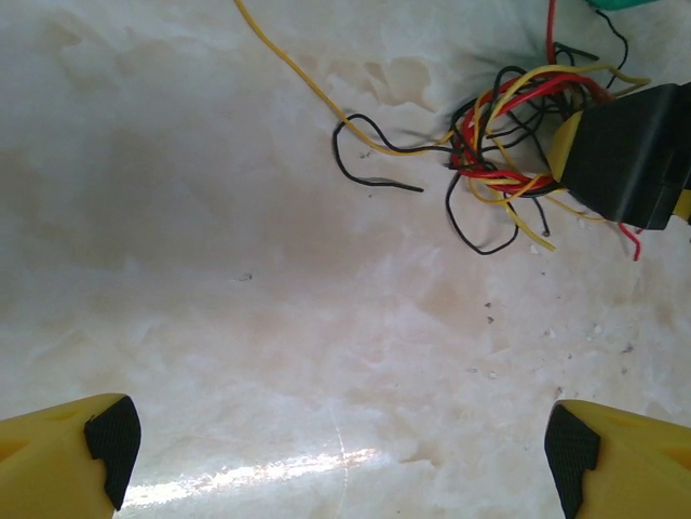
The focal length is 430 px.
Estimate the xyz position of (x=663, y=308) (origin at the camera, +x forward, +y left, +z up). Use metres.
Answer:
(0.324, -0.251, -0.035)

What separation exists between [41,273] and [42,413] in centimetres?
8.4

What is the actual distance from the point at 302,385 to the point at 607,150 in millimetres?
176

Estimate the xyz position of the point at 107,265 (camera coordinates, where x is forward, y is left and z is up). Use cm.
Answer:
(15.5, 8.5, -0.1)

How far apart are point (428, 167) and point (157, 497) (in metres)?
0.192

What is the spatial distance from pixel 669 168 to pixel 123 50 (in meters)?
0.228

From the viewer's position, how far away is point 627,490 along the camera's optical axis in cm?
6.9

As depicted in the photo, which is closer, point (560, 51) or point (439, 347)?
point (439, 347)

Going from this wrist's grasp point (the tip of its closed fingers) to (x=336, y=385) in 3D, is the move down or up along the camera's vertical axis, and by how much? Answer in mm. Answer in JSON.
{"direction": "down", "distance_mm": 22}

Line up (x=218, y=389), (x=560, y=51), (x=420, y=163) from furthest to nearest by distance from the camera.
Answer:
(x=560, y=51) → (x=420, y=163) → (x=218, y=389)

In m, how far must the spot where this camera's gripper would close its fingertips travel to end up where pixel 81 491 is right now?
0.051

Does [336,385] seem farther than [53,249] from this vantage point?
Yes

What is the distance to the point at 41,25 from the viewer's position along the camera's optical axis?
0.485ft

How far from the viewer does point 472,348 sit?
0.767 ft

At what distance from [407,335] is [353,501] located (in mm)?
82

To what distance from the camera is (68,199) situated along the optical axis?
0.492ft

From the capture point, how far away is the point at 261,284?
0.181m

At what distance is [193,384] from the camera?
0.550ft

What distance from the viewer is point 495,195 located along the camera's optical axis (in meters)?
0.243

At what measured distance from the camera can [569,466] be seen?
86 millimetres

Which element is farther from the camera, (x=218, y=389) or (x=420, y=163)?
(x=420, y=163)

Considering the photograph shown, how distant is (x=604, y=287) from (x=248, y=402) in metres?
0.251

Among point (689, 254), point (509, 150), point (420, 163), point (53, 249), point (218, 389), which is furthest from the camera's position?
point (689, 254)

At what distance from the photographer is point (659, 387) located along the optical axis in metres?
0.318

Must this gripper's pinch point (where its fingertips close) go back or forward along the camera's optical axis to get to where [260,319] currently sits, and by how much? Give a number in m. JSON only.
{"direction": "forward", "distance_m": 0.087}

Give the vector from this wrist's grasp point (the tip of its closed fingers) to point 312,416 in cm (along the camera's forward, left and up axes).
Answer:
(9.6, 1.2, -3.4)

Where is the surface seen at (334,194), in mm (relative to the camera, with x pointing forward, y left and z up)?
(198, 2, 32)
